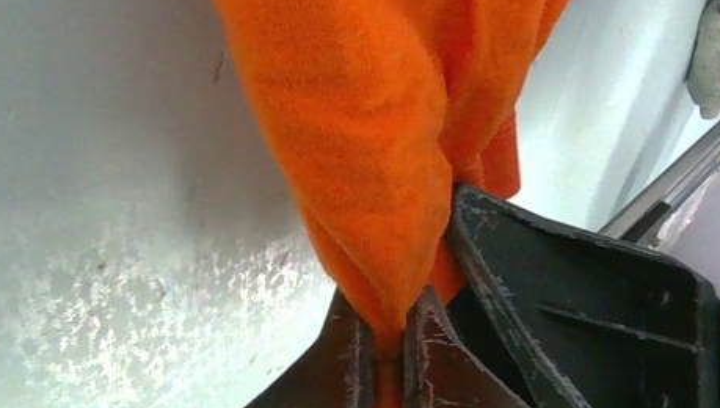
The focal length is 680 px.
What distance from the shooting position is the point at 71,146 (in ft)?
0.35

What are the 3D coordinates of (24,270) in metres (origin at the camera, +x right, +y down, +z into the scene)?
(-0.055, 0.011, 0.114)

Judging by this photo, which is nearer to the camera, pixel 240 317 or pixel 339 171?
pixel 339 171

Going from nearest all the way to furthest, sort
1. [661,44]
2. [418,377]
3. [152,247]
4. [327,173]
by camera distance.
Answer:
1. [418,377]
2. [327,173]
3. [152,247]
4. [661,44]

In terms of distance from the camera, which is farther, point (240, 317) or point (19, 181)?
point (240, 317)

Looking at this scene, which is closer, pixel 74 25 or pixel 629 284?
pixel 74 25

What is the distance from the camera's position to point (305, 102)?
0.11 m

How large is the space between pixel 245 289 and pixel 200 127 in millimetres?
53

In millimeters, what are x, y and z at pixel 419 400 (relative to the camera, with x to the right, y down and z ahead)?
(7, 24, 82)

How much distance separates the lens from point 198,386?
0.17 m

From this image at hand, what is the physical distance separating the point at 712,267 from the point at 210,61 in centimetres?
81.0

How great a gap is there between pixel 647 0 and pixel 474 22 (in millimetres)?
173

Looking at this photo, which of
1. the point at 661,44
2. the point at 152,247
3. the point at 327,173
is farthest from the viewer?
the point at 661,44

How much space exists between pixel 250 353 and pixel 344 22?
4.32 inches

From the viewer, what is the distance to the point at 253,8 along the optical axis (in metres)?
0.10

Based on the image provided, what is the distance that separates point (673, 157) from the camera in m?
0.51

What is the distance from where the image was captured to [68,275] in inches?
4.80

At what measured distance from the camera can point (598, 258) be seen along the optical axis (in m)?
0.18

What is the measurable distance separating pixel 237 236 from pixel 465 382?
78 mm

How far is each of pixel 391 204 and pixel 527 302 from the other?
0.204 feet

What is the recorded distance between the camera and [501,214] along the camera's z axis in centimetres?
16.7

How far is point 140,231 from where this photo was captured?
12.9cm

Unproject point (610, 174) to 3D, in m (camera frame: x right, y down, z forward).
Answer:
(0.145, -0.017, 0.382)
